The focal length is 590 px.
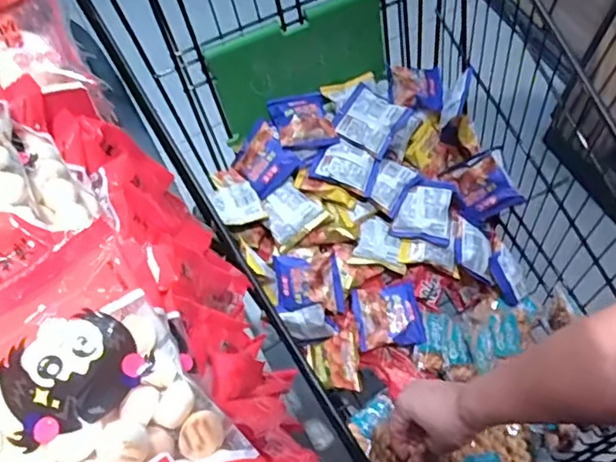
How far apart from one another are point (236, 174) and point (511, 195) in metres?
0.389

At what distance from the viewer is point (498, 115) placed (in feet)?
2.704

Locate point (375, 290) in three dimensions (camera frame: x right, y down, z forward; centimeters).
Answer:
(9.3, 8.2, 81.1)

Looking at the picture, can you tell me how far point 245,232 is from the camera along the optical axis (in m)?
0.834

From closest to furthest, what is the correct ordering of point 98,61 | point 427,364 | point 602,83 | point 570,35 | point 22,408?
1. point 22,408
2. point 98,61
3. point 427,364
4. point 602,83
5. point 570,35

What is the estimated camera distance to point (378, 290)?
0.820 m

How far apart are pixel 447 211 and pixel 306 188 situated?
0.652 ft

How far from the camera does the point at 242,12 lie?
756 mm

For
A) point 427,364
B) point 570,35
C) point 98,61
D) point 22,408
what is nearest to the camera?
point 22,408

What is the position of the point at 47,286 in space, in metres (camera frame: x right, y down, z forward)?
(-0.085, 0.018, 0.192)

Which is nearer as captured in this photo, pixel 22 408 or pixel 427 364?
pixel 22 408

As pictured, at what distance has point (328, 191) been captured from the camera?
2.722 feet

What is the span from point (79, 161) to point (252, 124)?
0.583 metres

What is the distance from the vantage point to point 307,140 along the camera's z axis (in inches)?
32.52

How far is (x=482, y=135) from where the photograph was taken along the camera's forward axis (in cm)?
85.1

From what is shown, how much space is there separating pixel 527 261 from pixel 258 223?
403 mm

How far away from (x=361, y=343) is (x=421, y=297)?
0.119 m

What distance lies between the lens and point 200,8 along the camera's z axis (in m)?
0.731

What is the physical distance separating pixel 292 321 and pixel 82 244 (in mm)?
608

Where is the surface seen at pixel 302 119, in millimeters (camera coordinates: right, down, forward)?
(-7, -156, 830)

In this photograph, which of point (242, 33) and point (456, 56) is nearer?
point (242, 33)

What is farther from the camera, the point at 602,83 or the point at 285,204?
the point at 602,83

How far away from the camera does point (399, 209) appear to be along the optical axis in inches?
32.52
